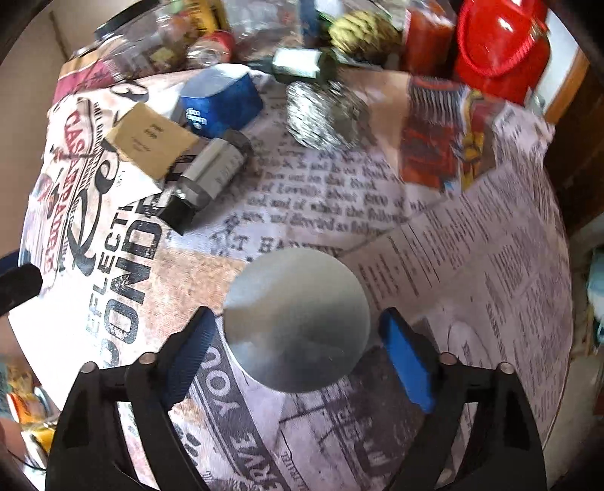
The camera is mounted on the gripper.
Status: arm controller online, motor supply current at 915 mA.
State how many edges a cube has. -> A cube has twelve edges.
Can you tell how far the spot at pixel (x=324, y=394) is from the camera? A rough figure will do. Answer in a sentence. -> The depth is 10 centimetres.
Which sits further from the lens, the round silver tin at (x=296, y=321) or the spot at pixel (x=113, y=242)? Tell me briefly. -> Probably the spot at pixel (x=113, y=242).
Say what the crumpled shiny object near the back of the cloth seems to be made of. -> It seems to be made of metal foil.
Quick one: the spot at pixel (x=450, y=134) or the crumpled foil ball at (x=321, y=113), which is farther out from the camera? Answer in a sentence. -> The spot at pixel (x=450, y=134) is farther.
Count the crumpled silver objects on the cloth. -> There is one crumpled silver object on the cloth.
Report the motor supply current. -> 915 mA
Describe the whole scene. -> A dark gripper reaches over a surface covered with a newspaper-print cloth, with a round, flat grey object between its fingers. Farther back are a small bottle lying on its side, a brown packet, a blue item and something crumpled and shiny. More containers and a bright red object are crowded along the far edge.
